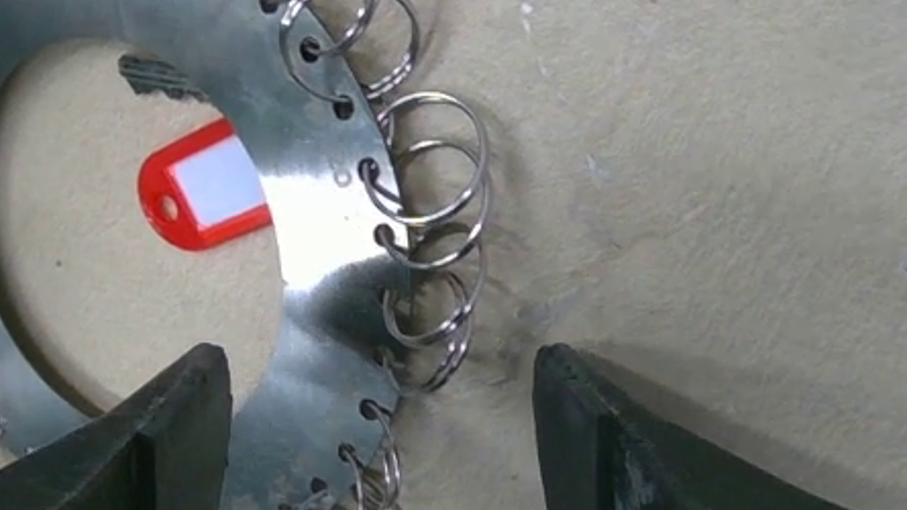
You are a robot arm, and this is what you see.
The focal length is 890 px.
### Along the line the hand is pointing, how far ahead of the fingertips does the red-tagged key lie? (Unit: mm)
39 mm

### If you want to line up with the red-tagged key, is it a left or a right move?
left

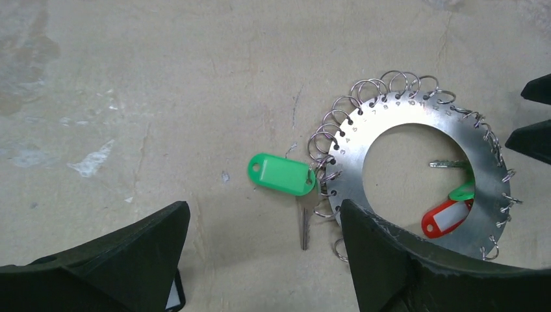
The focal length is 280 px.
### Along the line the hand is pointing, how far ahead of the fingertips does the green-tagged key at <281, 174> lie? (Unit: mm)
37 mm

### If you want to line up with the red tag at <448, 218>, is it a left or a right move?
right

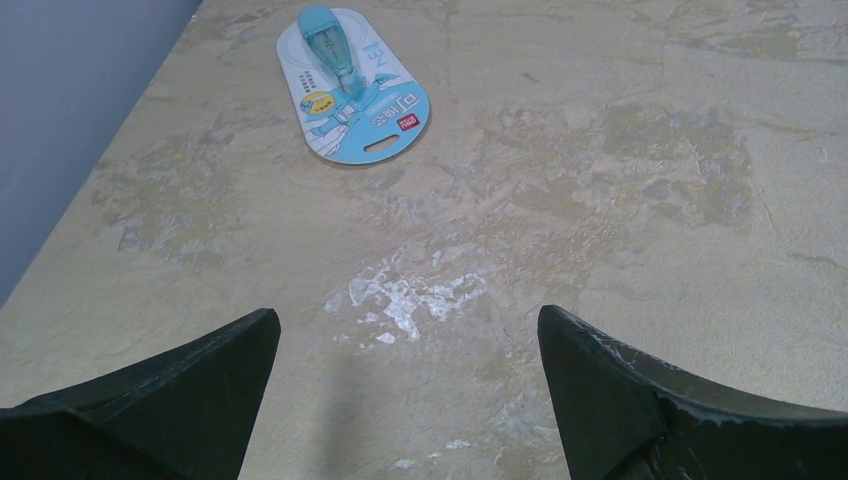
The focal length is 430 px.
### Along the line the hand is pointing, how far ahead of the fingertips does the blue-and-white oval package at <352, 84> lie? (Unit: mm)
181 mm

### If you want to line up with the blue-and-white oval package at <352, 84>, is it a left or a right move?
left

